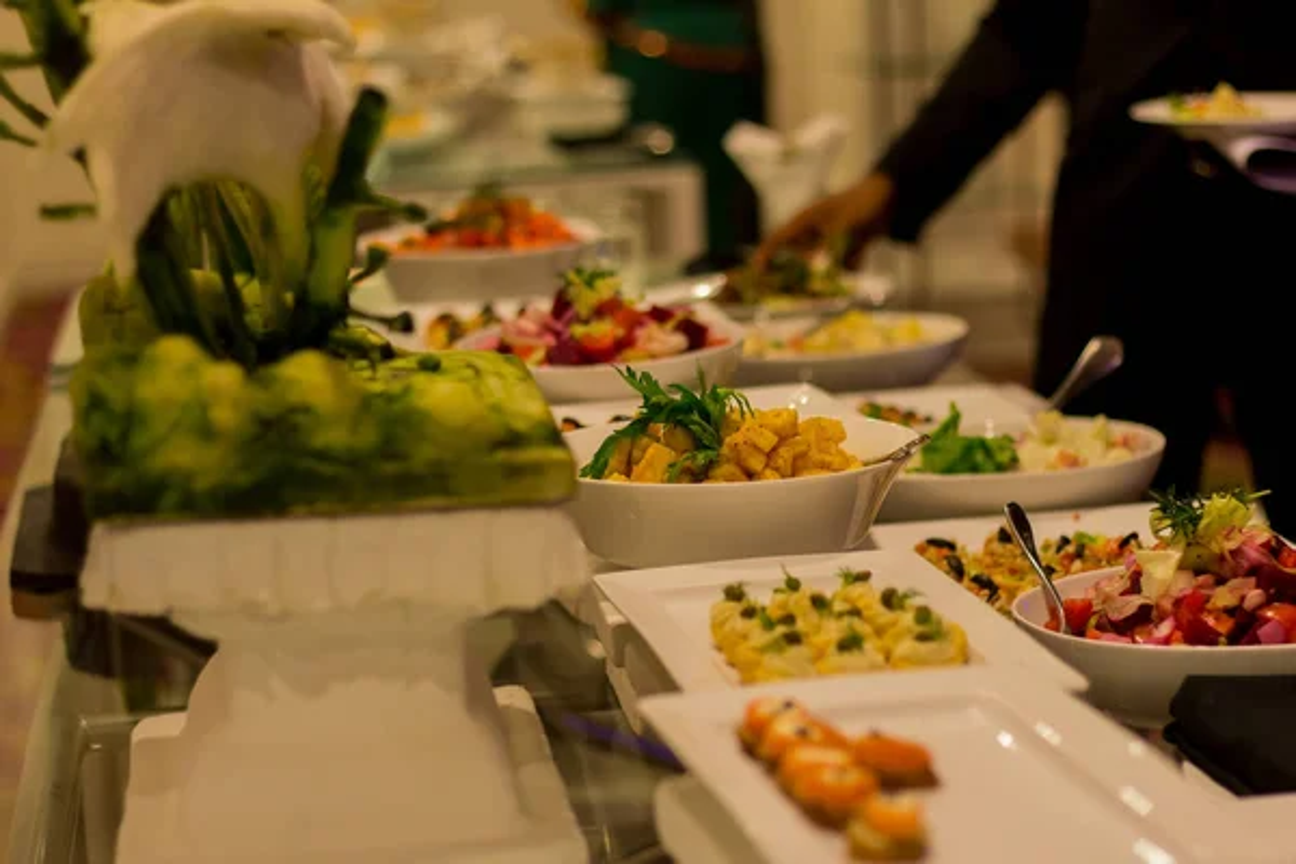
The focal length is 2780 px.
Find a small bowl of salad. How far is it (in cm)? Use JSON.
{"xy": [610, 340], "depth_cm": 264.4}
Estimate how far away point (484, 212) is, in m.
3.400
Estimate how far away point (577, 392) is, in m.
2.608
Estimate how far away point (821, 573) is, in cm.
205.5
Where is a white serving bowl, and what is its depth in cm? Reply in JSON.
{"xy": [737, 506], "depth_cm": 215.7}
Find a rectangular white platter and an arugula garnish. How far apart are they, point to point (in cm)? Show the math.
Rectangular white platter: at (703, 586), depth: about 203.6 cm
Arugula garnish: at (675, 413), depth: about 225.6 cm
Offset in the image plane: about 12.9 cm
Depth offset = 225.6 - 203.6 = 22.0 cm
Distance = sqrt(offset in the image plane^2 + depth offset^2) = sqrt(12.9^2 + 22.0^2) = 25.5 cm
